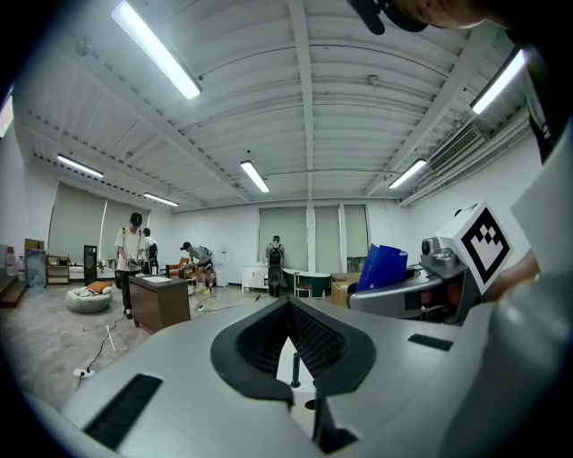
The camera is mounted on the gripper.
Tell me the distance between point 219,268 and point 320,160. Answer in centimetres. approx. 410.1 cm
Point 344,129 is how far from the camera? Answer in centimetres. approx. 166.9 cm
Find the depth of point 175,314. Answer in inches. approx. 46.6 in
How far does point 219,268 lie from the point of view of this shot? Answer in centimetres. approx. 393.4 cm
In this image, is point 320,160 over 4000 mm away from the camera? no
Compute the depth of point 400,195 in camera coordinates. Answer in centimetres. approx. 335.0 cm
